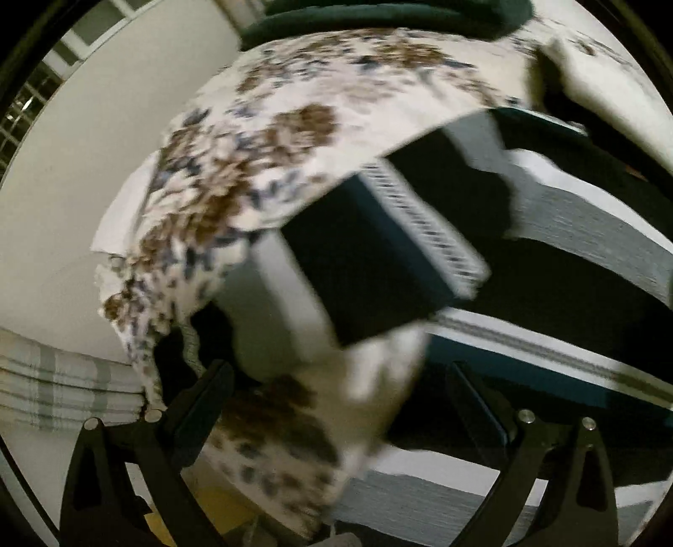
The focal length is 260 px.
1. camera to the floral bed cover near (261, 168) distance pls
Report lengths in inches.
12.7
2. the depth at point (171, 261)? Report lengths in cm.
33.2
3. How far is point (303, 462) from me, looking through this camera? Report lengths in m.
0.198
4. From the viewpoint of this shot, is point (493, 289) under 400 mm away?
Yes
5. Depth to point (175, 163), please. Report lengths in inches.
17.7
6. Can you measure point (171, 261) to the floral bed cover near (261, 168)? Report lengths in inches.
7.6
